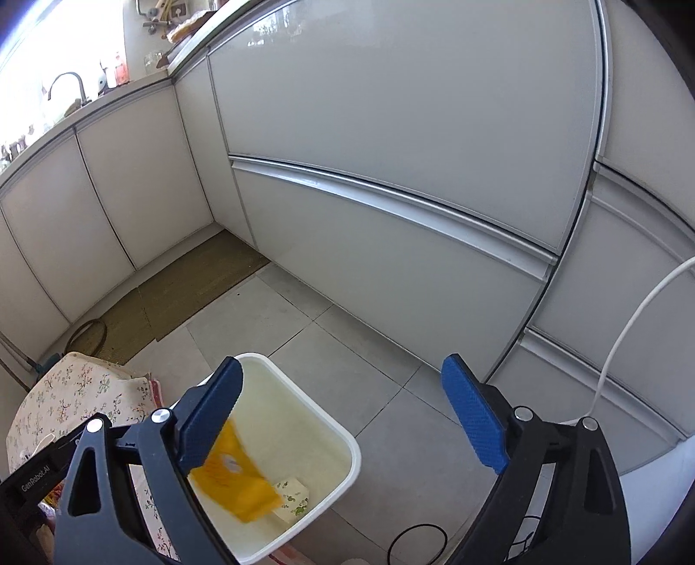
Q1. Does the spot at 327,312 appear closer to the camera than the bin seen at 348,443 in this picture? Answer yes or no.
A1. no

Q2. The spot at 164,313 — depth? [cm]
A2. 78.5cm

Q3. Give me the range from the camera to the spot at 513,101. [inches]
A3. 6.2in

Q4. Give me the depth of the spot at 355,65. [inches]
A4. 9.4in

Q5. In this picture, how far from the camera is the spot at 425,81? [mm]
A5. 205mm

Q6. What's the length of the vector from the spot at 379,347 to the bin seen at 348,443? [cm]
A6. 40.1cm

